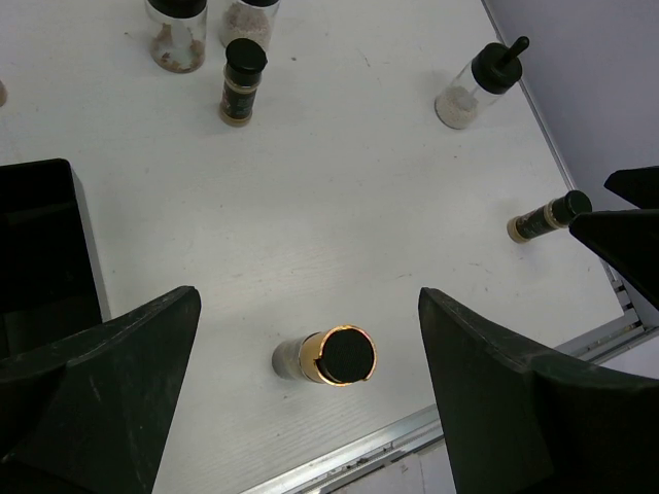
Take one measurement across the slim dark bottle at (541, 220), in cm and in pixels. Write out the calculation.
Real size ≈ 11.1 cm
Edges: (509, 236), (589, 199)
Size in the image = √((589 − 509)² + (236 − 199)²) = 88 px
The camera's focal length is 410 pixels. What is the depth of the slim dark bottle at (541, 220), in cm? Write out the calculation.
Depth = focal length × real size ÷ size in the image = 410 × 11.1 ÷ 88 = 51.7 cm
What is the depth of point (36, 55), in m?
0.44
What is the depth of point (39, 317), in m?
0.38
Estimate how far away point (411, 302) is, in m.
0.50
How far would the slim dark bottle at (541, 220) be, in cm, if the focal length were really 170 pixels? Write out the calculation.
Depth = focal length × real size ÷ size in the image = 170 × 11.1 ÷ 88 = 21.4 cm
